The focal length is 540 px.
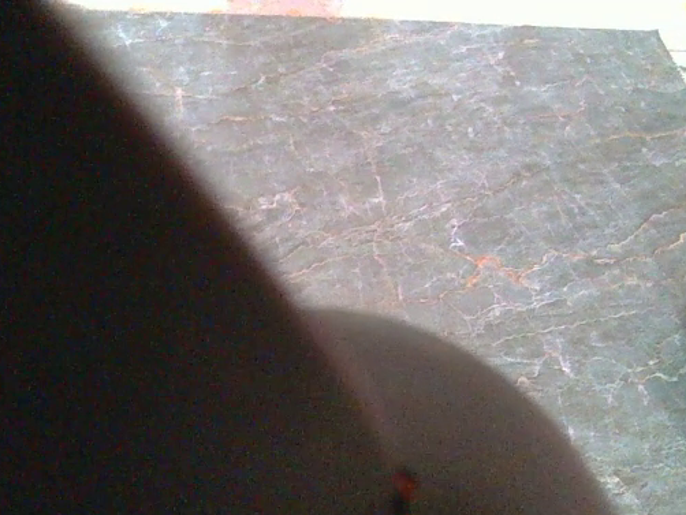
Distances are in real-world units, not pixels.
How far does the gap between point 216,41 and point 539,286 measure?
0.330 meters

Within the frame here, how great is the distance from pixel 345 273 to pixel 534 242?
133 mm

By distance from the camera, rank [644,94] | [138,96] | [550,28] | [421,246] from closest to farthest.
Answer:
[421,246] < [138,96] < [644,94] < [550,28]

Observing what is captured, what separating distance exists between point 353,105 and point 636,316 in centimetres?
25.1

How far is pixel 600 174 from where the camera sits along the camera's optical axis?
1.327ft

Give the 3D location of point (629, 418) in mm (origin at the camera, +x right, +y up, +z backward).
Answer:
(162, -91, -304)

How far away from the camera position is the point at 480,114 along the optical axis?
430mm

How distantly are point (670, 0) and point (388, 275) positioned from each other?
1.237 feet

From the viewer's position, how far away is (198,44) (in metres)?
0.456

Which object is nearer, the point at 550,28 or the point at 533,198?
the point at 533,198

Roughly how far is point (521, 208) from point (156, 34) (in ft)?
1.104

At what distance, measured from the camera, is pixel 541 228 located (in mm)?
373

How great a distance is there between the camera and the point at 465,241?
36.2 cm

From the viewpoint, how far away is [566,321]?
33.5cm

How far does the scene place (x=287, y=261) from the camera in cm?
34.4

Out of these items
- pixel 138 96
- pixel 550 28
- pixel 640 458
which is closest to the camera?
pixel 640 458

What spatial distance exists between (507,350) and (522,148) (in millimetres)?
171

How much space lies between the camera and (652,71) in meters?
0.474

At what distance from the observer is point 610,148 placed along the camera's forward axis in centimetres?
42.0

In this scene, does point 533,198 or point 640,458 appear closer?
point 640,458

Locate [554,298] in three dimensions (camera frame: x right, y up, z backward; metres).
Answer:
(0.134, -0.026, -0.343)

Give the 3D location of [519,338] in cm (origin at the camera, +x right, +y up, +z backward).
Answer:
(10.7, -4.9, -32.7)

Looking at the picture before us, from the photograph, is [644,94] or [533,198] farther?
[644,94]
